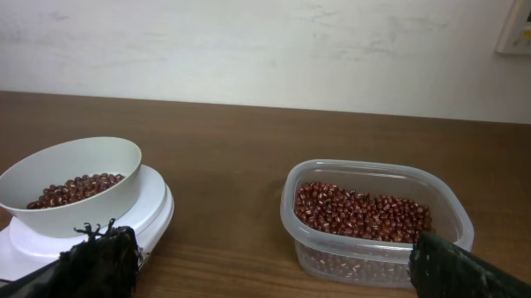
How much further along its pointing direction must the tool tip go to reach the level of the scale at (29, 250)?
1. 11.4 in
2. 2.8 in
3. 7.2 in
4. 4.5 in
4
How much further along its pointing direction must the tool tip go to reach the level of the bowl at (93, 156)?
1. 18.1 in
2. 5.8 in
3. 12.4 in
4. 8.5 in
4
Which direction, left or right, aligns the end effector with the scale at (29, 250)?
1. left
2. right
1
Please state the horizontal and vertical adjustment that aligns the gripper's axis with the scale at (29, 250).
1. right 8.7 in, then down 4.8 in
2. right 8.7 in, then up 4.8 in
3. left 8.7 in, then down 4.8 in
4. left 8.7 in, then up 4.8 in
3
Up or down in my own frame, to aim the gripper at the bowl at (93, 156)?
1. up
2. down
2
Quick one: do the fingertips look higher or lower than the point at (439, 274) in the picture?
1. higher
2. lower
1
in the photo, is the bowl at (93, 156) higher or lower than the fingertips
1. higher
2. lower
1
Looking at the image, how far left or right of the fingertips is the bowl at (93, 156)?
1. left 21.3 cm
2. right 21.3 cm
1
